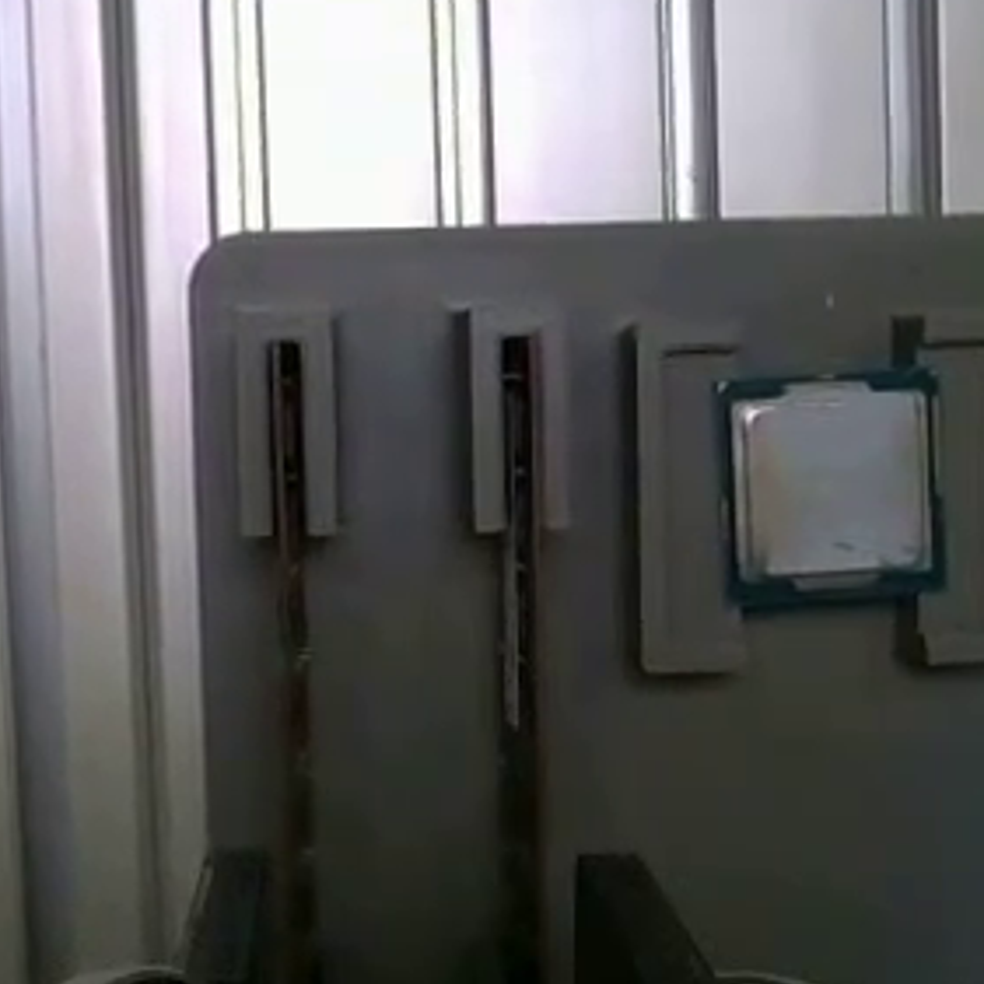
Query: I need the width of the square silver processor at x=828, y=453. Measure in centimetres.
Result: about 3.2 cm
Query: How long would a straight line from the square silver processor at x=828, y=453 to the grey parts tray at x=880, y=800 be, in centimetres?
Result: about 6.4 cm
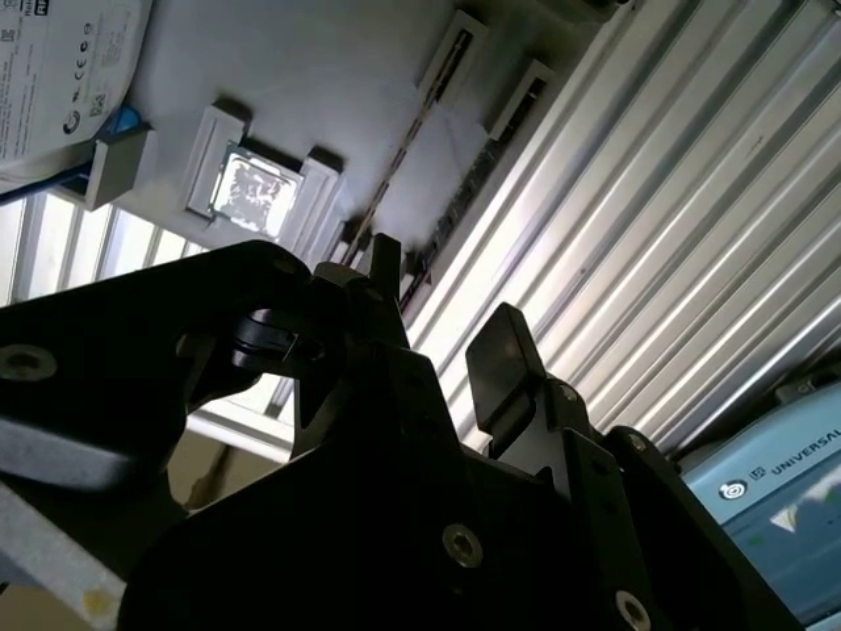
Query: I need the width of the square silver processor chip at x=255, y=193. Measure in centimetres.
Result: about 3.5 cm
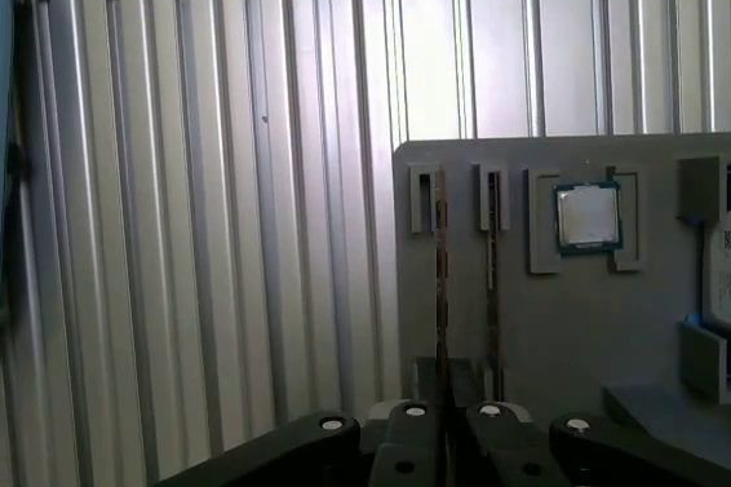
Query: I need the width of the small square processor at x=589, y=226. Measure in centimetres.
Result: about 3.4 cm
